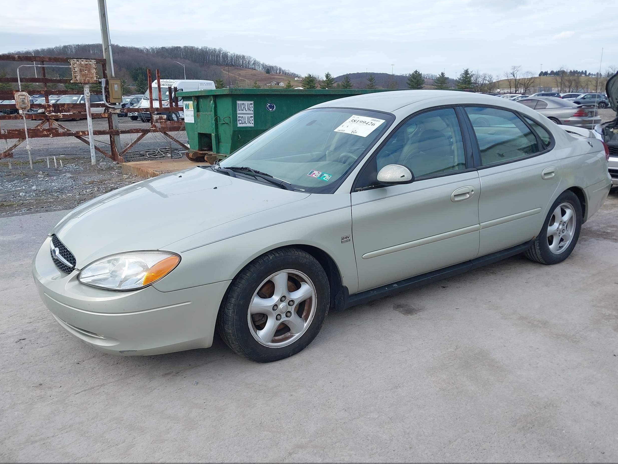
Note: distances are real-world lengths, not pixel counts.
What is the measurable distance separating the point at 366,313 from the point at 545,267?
6.52 feet

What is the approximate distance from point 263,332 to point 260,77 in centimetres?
7477

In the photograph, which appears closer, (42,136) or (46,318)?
(46,318)

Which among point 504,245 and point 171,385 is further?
point 504,245

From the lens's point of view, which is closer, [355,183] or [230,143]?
[355,183]

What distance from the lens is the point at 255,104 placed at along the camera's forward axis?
9.31 meters

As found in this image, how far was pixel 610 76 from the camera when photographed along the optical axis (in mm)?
7641

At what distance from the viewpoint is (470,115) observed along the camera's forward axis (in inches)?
162

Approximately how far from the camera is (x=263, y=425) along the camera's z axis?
2.59 metres

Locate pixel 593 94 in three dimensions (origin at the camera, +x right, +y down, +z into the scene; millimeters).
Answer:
(20457, -9862, 37168)

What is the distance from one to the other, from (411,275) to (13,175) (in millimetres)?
9788

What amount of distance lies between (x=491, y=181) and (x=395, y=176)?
112 centimetres

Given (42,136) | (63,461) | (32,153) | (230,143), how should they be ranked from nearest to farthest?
1. (63,461)
2. (230,143)
3. (42,136)
4. (32,153)

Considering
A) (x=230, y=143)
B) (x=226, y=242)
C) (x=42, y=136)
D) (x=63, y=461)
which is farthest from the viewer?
(x=42, y=136)

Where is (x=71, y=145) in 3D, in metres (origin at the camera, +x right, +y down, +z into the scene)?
(-8.05, -2.94, 17.54)

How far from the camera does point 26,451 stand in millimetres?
2430

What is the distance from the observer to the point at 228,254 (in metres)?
2.86

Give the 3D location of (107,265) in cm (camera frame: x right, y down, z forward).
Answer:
(-110, 18, 282)

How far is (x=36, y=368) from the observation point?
3113 mm

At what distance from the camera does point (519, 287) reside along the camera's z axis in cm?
433

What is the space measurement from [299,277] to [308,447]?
3.47ft

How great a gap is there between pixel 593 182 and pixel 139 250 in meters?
4.23

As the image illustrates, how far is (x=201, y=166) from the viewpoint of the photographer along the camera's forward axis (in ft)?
14.3
